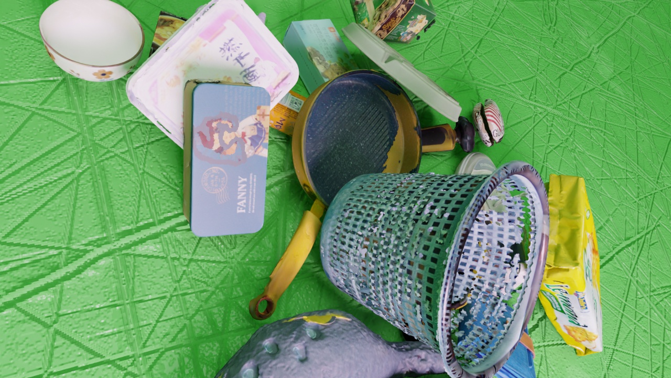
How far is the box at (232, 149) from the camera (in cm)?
54.7
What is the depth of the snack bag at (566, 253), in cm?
67.5
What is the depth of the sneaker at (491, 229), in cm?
71.8
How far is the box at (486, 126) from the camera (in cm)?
80.8
